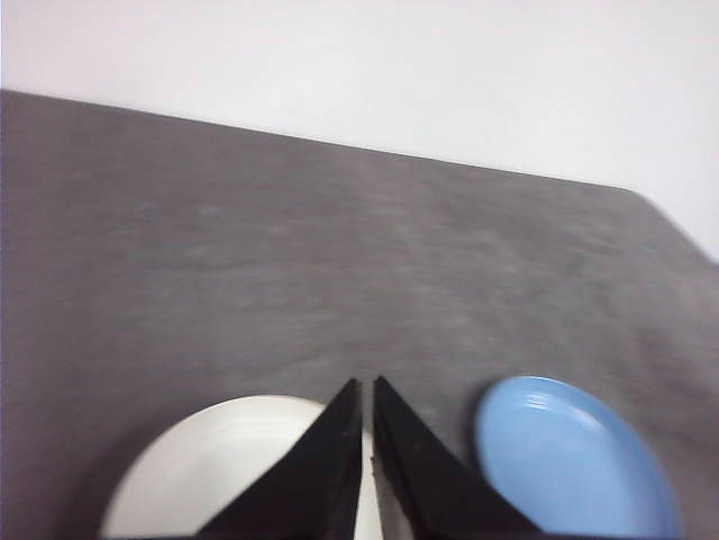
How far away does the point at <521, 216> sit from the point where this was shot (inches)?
roughly 34.0 inches
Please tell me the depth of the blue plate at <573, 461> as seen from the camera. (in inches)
roughly 19.5 inches
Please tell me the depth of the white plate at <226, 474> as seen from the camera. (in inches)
roughly 14.9 inches
